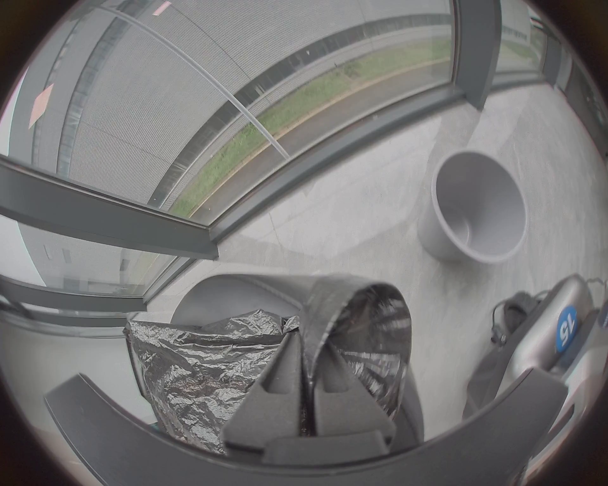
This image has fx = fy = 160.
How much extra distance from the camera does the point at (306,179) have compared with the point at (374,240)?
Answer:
12 centimetres
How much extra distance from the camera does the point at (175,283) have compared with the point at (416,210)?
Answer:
41 centimetres
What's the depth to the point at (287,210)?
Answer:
61 centimetres
